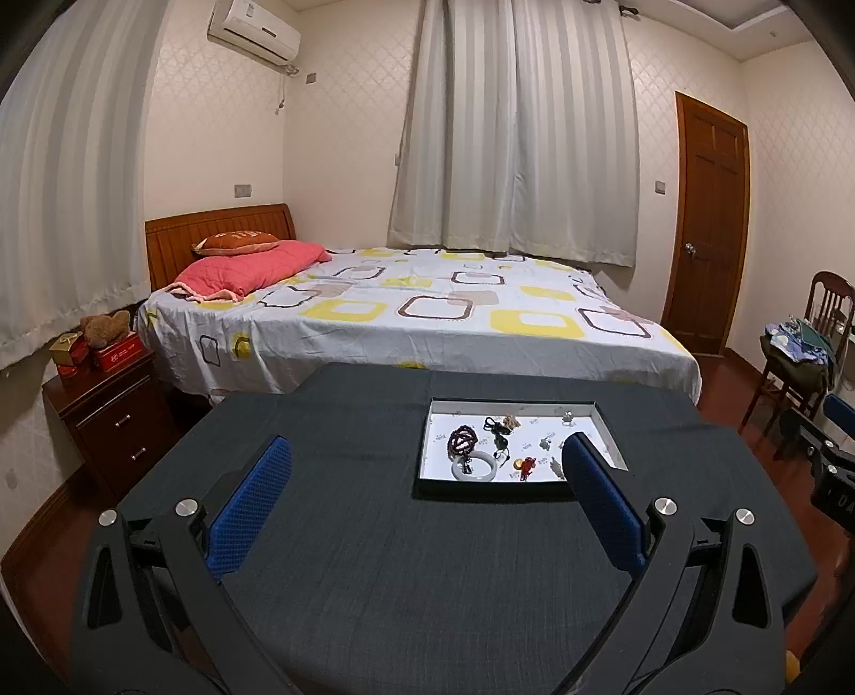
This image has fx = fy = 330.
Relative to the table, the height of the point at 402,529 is 0 centimetres.
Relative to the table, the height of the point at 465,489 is 2 centimetres.
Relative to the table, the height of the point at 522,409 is 2 centimetres.
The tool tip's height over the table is 28 centimetres.
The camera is 37 centimetres above the table.
